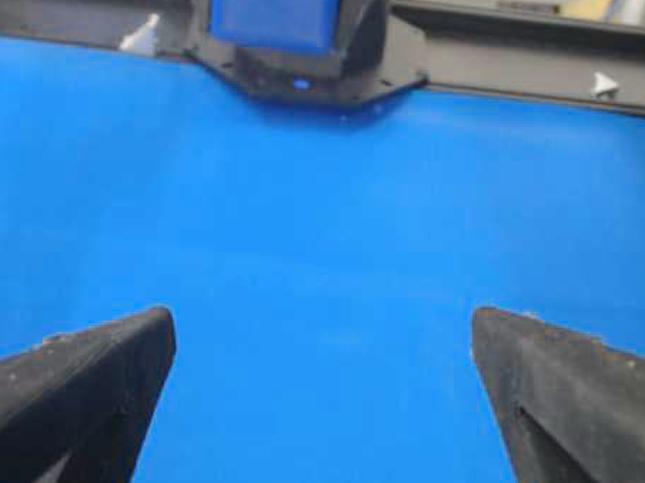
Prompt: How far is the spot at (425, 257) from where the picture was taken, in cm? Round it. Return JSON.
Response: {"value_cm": 60}

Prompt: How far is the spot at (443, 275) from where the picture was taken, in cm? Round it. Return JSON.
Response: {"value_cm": 59}

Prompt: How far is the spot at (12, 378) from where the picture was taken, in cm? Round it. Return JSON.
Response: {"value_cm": 11}

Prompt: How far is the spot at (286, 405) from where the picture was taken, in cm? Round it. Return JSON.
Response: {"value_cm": 49}

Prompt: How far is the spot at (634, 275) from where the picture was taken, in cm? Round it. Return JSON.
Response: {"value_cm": 61}

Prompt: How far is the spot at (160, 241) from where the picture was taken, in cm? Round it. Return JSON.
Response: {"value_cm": 58}

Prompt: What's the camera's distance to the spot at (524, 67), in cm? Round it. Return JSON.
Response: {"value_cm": 81}

